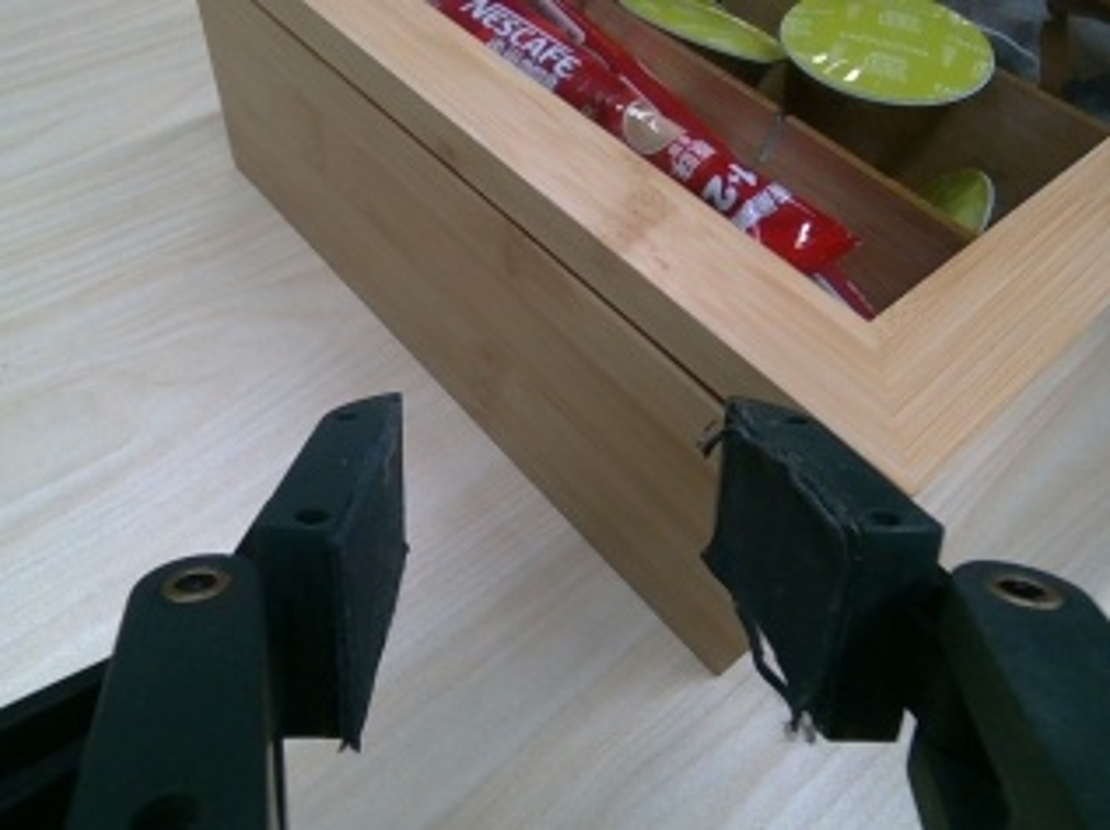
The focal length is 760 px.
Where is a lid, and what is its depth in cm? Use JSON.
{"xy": [894, 50], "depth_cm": 19.2}
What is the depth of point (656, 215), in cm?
13.8
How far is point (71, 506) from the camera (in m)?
0.19
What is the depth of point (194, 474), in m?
0.20
